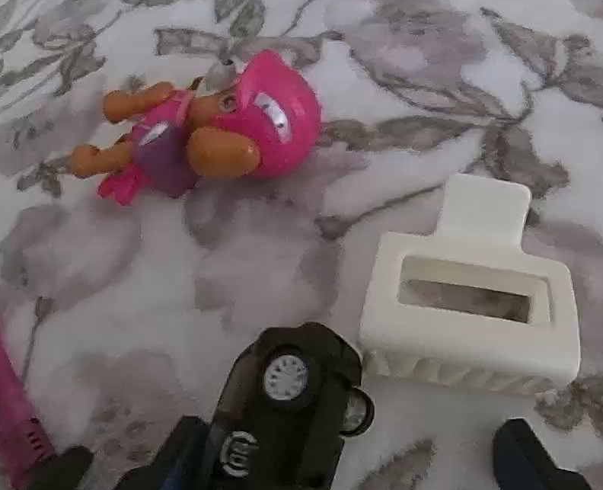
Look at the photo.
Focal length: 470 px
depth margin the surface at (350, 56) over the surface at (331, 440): 7.7 centimetres.
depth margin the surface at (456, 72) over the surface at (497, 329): 7.1 centimetres.
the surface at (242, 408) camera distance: 9.6 centimetres.
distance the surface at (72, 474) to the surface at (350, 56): 17.4 centimetres.
